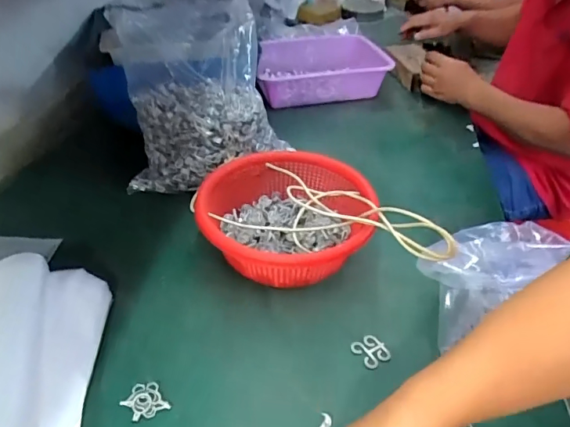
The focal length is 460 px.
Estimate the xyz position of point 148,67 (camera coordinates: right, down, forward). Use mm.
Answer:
(-201, -215, 670)

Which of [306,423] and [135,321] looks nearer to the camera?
[306,423]

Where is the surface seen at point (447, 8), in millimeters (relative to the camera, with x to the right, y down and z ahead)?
(396, -501, 1110)

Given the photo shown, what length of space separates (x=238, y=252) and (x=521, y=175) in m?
0.690

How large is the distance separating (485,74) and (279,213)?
1.011m

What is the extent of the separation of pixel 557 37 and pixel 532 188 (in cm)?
30.0

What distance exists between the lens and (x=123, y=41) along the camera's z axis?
0.657 m

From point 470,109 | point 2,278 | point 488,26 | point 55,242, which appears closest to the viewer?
point 2,278

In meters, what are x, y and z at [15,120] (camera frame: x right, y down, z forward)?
(-0.458, -0.159, 0.774)

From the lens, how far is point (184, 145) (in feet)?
2.214

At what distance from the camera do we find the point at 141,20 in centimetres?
60.8

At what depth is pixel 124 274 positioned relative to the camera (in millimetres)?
609

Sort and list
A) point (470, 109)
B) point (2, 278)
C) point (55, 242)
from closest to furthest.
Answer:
point (2, 278)
point (55, 242)
point (470, 109)

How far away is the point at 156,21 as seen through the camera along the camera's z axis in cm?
61.0

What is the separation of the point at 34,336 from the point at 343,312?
1.079 feet

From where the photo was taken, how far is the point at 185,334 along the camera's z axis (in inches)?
20.19

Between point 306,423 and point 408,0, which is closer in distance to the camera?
point 306,423

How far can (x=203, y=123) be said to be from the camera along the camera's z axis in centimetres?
66.0

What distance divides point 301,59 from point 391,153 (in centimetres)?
33.1

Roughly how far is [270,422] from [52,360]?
0.731 feet

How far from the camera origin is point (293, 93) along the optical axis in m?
0.906

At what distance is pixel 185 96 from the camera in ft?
2.241

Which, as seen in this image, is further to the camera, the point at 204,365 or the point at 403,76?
the point at 403,76
